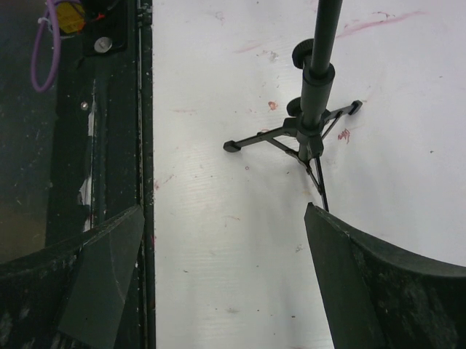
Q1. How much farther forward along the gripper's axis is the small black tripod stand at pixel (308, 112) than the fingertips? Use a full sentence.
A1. The fingertips would draw level with the small black tripod stand after a forward move of 84 mm.

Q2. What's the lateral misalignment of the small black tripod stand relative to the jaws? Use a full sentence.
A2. Taken left-right from the claw, the small black tripod stand is located 59 mm to the right.

